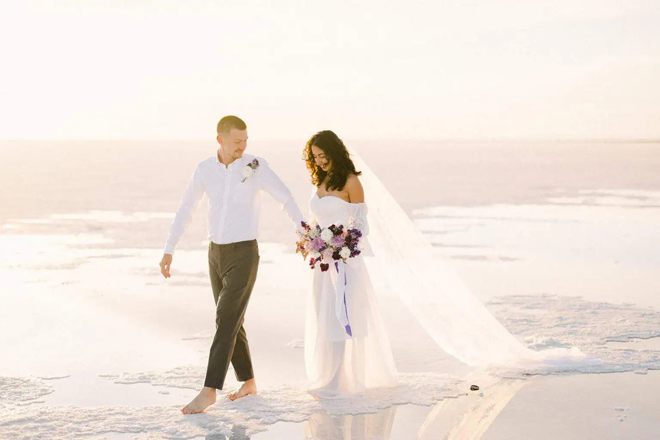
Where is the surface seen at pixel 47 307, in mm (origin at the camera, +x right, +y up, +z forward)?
(-3636, -1131, 9805)

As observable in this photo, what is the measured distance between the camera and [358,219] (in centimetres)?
634

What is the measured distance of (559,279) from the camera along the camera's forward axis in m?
11.8

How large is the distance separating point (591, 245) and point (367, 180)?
9.94m

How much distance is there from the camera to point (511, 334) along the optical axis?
24.7 feet

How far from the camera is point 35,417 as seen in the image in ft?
18.4

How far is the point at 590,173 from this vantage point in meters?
42.8

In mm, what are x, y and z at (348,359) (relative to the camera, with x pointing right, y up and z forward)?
(154, -1148, 6273)

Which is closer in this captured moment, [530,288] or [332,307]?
[332,307]

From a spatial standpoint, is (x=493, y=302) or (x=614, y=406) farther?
(x=493, y=302)

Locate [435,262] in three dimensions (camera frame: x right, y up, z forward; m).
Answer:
(0.99, -0.40, 7.09)

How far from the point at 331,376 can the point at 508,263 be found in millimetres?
7690

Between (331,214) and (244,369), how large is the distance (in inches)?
57.5

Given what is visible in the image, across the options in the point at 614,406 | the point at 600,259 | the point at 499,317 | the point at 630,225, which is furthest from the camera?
the point at 630,225

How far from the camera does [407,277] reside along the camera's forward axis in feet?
23.3

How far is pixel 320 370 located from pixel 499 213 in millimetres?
16653

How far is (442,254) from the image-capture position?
1419cm

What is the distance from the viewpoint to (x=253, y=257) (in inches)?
239

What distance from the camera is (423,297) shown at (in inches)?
280

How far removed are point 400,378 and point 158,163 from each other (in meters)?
58.1

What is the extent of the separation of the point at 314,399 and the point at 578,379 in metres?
2.31

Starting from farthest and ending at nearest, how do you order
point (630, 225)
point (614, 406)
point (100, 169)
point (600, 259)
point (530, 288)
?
point (100, 169) > point (630, 225) > point (600, 259) > point (530, 288) > point (614, 406)
